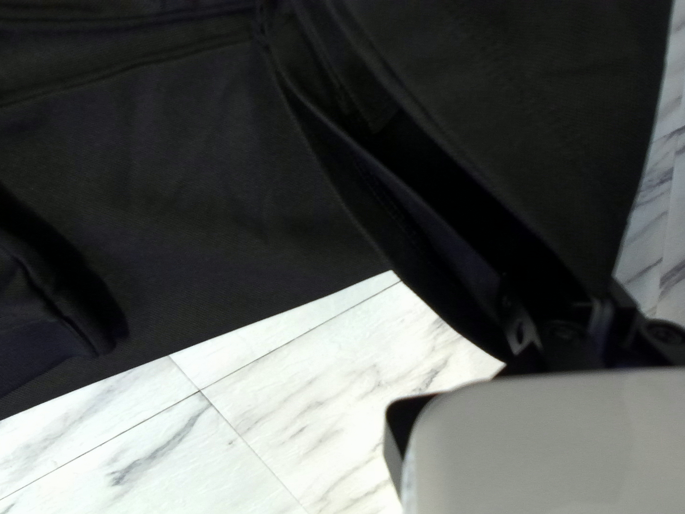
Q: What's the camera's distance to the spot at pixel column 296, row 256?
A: About 0.233 m.
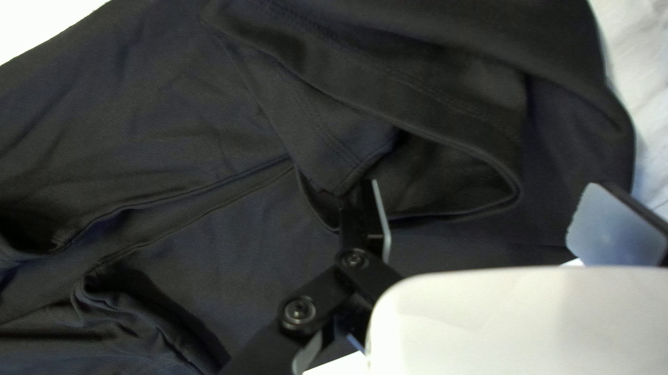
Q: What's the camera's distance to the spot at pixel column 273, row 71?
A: About 0.185 m.
